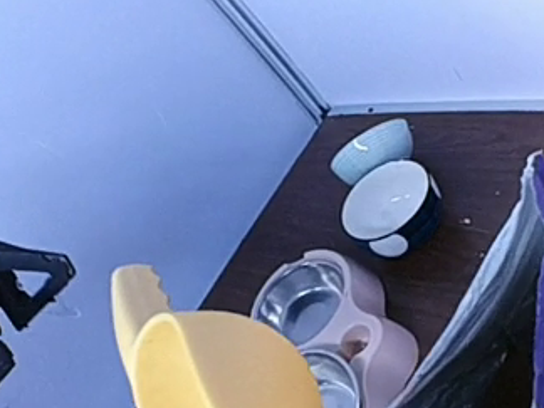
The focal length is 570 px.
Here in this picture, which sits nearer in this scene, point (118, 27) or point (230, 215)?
point (118, 27)

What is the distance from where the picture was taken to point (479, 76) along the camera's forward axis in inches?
27.71

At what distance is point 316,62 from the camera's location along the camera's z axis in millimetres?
908

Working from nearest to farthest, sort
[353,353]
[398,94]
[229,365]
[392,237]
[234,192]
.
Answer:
[229,365] < [353,353] < [392,237] < [398,94] < [234,192]

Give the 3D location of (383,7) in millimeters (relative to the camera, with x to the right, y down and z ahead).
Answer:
(142, -260, 711)

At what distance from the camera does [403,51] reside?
759 mm

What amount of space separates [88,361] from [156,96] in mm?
401

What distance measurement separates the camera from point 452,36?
0.679m

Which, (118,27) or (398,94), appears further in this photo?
(398,94)

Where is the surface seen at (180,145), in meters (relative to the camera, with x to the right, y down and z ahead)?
(-0.139, -0.090, 0.859)

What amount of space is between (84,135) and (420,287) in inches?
19.43

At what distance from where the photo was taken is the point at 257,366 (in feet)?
0.394

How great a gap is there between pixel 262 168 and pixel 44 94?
38.1cm

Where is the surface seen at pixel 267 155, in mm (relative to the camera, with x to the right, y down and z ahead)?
(-7, -82, 957)

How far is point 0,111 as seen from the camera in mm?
693

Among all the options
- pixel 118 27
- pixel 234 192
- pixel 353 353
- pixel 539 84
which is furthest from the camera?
pixel 234 192

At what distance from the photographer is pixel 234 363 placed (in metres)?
0.118

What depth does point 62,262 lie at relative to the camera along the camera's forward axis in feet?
1.099

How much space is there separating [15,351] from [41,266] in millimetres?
473

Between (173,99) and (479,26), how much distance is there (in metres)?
0.451

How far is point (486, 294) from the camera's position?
0.548 ft

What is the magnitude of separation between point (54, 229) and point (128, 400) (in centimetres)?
28.1
